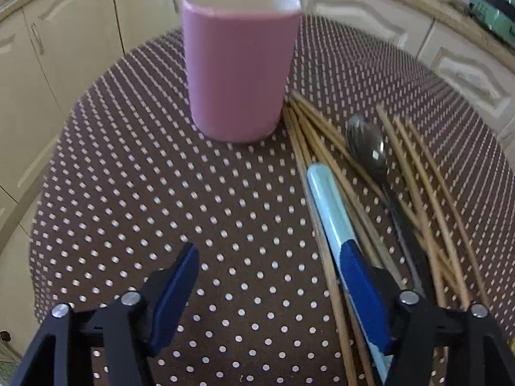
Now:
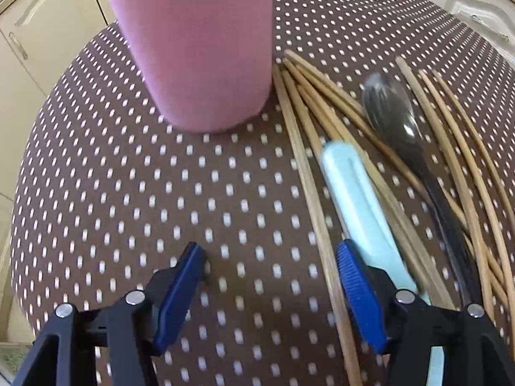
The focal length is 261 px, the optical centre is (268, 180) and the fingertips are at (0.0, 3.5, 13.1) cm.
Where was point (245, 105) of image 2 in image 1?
[262, 126]
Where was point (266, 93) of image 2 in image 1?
[277, 121]
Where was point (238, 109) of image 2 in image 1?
[256, 129]
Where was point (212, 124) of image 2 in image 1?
[235, 138]
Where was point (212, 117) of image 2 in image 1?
[236, 132]
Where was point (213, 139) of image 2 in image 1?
[235, 148]
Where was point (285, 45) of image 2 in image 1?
[291, 87]
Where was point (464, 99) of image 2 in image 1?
[429, 141]
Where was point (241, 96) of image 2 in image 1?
[260, 120]
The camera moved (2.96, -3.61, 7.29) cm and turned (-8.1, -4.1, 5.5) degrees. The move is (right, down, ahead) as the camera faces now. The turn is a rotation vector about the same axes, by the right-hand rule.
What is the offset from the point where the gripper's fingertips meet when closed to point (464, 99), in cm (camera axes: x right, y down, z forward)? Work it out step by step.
Match in image 1: (429, 141)
Lens distortion: too large to triangulate
Depth by eye ~ 17.8 cm
Right of the camera ~ 17.8 cm
Down from the camera ~ -7.4 cm
Offset = (right, down, depth) - fingertips = (17.8, -7.4, 17.8) - (0.0, 3.5, 13.1) = (17.8, -10.9, 4.7) cm
Would closing now pinch that exact spot? no
